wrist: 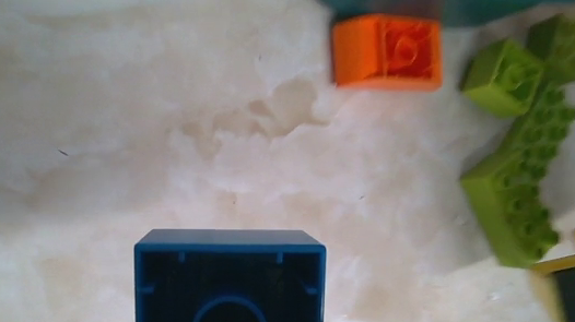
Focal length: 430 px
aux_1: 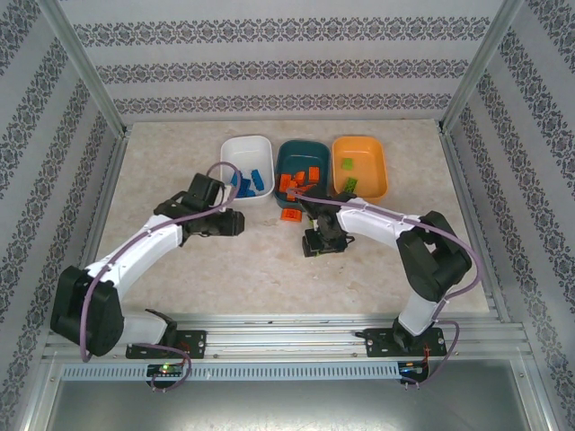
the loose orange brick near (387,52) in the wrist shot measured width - 4 cm
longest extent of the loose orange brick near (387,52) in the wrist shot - 6 cm
